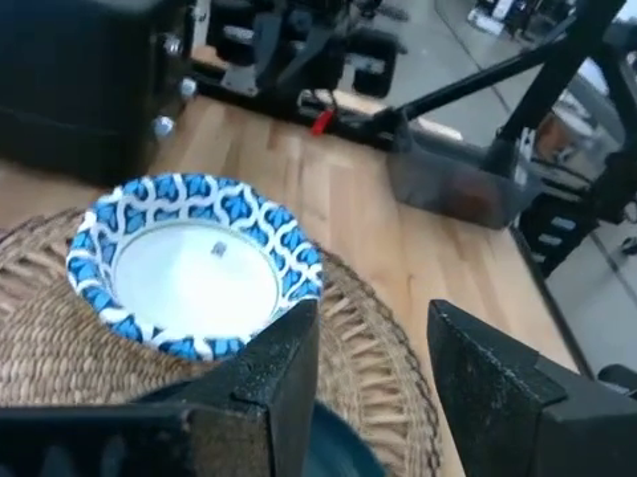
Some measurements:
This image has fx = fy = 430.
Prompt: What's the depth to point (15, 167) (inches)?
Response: About 15.7 in from the camera.

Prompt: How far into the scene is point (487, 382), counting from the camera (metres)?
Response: Depth: 0.071 m.

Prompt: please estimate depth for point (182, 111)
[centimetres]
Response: I'd estimate 55.0 cm.

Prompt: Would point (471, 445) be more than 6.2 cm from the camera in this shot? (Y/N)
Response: Y

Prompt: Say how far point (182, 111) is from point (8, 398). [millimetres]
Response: roughly 389 mm

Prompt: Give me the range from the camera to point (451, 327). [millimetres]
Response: About 86 mm from the camera.

